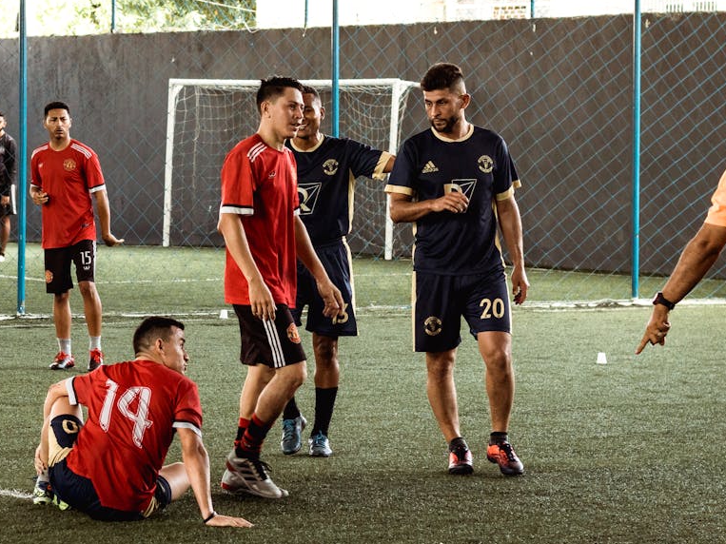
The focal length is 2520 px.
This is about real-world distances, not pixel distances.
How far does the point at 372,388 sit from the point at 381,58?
20532 millimetres

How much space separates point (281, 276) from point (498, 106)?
75.6 feet

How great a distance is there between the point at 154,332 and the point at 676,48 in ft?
71.5

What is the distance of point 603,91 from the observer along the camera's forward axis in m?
31.4

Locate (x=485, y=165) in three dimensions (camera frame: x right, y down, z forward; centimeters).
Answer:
(54, -47, 1119)

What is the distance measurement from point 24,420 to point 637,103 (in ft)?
38.6

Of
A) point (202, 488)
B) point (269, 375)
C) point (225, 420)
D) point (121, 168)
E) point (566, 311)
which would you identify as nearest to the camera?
point (202, 488)

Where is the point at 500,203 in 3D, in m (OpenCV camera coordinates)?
(0.62, -0.31, 11.42)

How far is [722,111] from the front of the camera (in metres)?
29.5

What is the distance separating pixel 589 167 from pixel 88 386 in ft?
75.3

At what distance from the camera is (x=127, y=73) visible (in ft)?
130

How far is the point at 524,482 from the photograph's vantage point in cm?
1065

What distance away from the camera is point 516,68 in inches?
1290

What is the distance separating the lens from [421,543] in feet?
28.7

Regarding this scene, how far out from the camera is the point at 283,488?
1055cm

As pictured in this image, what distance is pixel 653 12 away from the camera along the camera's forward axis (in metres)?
30.7

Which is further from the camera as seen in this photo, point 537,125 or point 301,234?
point 537,125

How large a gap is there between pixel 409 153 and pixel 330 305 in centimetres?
79

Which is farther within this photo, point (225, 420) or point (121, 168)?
point (121, 168)

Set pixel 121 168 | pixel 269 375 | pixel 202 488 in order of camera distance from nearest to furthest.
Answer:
pixel 202 488, pixel 269 375, pixel 121 168

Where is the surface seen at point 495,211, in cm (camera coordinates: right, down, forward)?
(60, -27, 1143)

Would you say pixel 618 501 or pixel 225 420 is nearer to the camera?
pixel 618 501

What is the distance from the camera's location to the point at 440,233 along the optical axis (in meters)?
11.2
